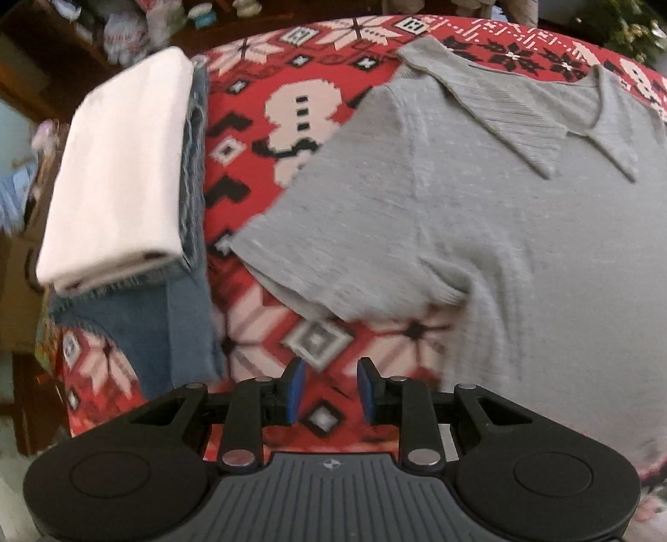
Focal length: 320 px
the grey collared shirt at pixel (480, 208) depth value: 199 mm.
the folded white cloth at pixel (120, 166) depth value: 185 mm.
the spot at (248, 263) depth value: 211 mm.
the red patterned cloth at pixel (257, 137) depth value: 249 mm.
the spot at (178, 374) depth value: 180 mm.
